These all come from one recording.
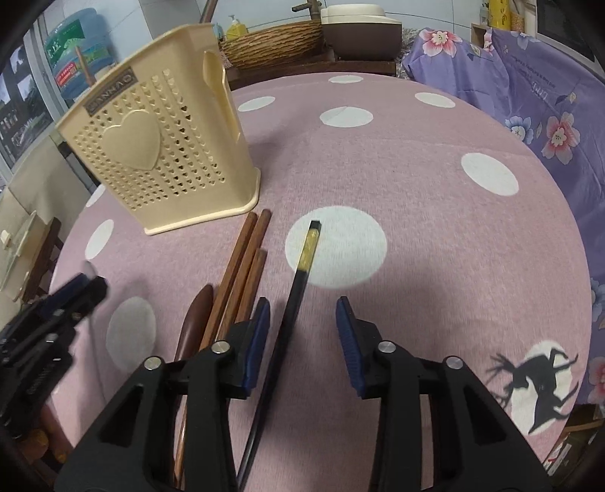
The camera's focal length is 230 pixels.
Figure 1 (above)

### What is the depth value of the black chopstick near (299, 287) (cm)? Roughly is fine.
14 cm

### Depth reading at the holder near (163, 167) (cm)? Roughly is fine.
15 cm

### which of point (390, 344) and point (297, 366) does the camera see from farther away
point (297, 366)

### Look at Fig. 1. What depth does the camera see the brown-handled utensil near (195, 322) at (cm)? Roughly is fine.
13 cm

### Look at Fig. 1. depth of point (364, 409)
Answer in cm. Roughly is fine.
10 cm

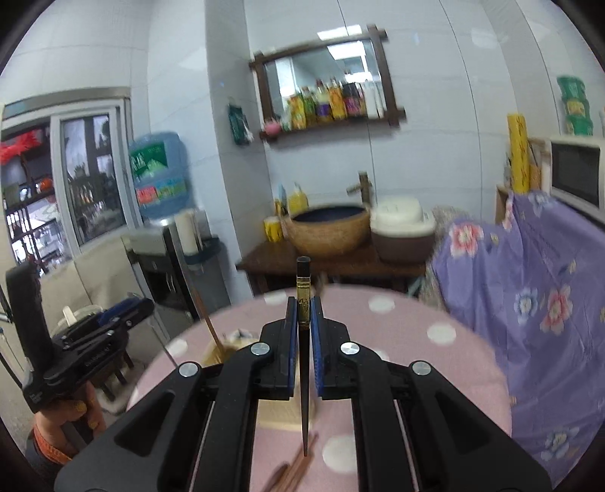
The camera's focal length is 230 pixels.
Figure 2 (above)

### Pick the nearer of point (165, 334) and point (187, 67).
point (187, 67)

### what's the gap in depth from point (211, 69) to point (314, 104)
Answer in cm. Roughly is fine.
22 cm

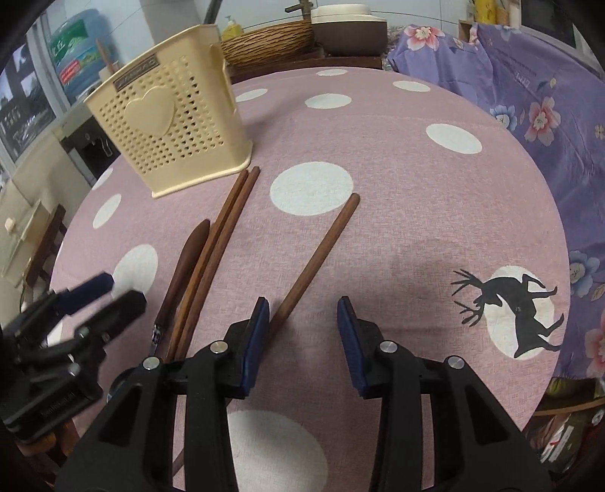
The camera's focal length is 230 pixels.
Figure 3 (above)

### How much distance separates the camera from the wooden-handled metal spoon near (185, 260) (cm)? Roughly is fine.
16 cm

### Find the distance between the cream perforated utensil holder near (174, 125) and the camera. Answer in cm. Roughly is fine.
17 cm

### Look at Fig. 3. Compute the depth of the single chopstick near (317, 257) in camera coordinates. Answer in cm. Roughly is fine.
15 cm

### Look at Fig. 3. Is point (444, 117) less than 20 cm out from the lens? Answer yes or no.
no

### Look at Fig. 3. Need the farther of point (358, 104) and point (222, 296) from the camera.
point (358, 104)

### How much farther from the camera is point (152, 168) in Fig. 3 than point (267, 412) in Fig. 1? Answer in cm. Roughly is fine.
10 cm

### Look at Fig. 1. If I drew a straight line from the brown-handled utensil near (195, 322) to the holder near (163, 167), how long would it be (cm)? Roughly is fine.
11 cm

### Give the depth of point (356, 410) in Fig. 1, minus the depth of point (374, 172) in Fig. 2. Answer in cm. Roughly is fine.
-100 cm

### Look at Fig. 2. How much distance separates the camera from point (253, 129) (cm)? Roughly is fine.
114 cm

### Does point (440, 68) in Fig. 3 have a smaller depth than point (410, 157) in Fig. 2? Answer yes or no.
yes

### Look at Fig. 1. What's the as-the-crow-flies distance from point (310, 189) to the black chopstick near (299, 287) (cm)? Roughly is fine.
9 cm

